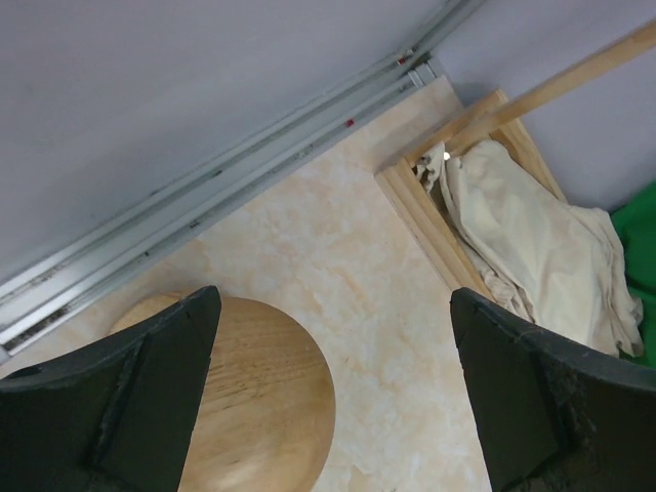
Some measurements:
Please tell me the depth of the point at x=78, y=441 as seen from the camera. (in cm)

6.9

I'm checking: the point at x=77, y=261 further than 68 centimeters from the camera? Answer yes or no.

No

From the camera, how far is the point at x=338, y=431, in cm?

44.1

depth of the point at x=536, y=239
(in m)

0.561

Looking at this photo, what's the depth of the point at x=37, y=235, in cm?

32.6

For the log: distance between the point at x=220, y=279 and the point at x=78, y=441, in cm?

35.0

